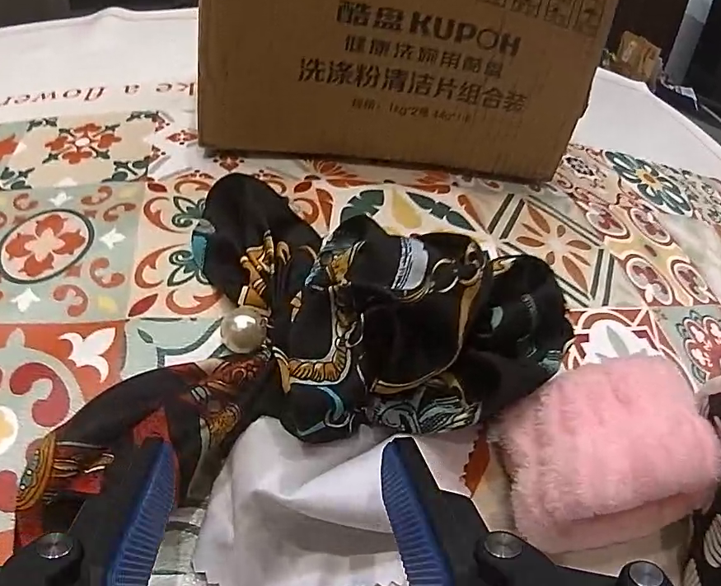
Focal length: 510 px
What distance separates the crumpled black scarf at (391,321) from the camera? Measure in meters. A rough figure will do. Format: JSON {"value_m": 0.14}
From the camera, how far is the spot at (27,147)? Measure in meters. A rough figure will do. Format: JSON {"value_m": 0.26}
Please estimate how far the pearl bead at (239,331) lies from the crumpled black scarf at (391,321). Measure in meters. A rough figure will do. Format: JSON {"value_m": 0.06}
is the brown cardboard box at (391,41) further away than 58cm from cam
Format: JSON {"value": false}
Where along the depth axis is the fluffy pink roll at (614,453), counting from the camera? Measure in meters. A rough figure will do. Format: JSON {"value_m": 0.13}
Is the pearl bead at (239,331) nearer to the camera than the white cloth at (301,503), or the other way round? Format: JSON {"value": "white cloth"}
